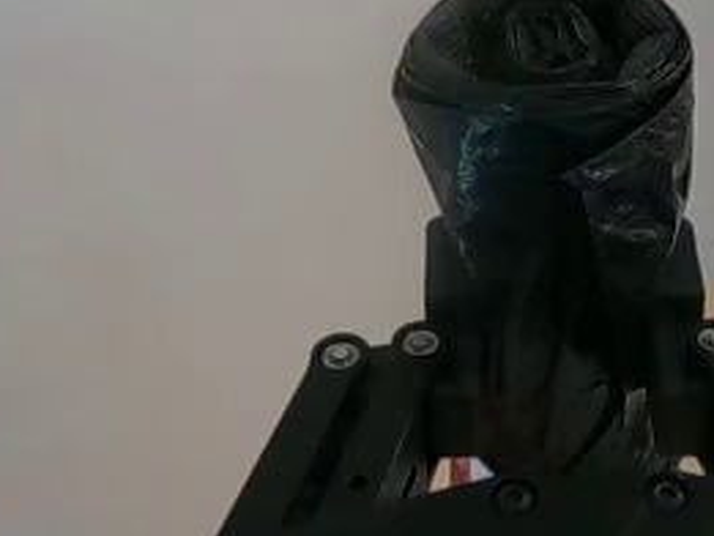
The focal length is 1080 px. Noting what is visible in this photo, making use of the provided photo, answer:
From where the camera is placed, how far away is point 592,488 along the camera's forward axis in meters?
0.117

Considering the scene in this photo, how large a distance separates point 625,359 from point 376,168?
1.229ft

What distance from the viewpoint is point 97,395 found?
0.456 meters

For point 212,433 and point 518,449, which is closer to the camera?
point 518,449

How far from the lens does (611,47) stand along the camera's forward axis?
15.1 centimetres

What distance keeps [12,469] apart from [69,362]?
43 mm

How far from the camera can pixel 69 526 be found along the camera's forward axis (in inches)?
18.04

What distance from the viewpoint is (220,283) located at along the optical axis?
1.590ft

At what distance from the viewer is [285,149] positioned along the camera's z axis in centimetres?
49.3

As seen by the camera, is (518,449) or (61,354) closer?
(518,449)

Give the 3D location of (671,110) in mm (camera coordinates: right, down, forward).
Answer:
(44, -22, 145)

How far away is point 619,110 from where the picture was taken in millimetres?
143

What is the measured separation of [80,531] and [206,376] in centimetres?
7.7

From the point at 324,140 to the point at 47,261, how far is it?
135 millimetres

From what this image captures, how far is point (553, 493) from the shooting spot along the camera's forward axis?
4.61 inches

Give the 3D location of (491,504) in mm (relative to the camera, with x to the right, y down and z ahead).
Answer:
(15, 25, 117)

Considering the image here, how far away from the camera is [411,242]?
0.555 metres

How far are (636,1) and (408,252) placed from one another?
406 mm

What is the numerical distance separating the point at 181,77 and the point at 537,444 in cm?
32.3

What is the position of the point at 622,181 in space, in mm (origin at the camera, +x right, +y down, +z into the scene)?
(38, -12, 149)
